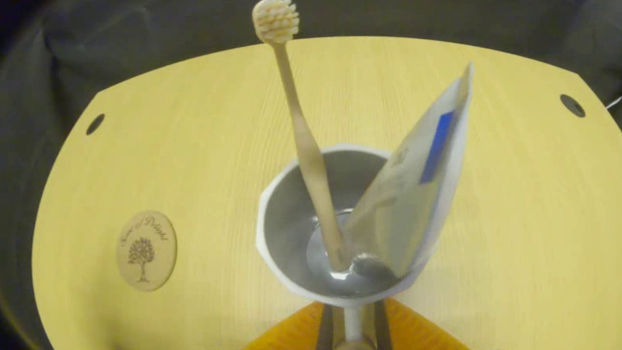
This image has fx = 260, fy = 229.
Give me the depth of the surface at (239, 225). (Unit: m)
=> About 0.211 meters from the camera.
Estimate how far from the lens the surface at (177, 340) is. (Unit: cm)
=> Depth: 16.0 centimeters.
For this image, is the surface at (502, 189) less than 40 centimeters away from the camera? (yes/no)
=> Yes.
